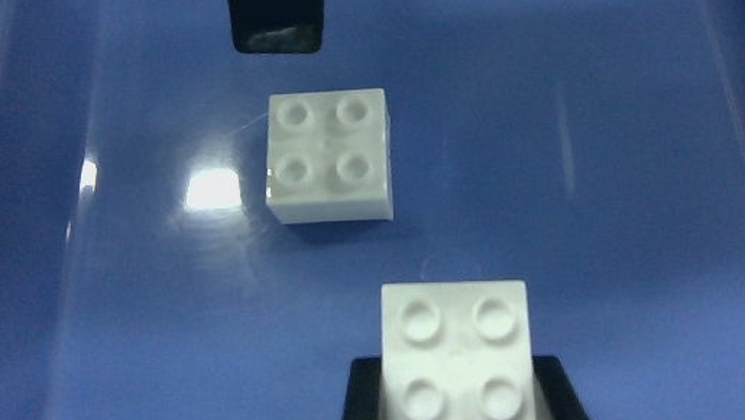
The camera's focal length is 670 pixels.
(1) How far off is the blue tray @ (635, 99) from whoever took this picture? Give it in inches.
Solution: 7.9 inches
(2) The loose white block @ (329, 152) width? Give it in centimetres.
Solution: 3.2 centimetres
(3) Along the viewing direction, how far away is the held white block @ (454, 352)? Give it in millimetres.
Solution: 141 millimetres
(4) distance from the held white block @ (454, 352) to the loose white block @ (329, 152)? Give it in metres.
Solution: 0.062 metres
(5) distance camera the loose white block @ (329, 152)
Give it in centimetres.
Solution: 17.6 centimetres
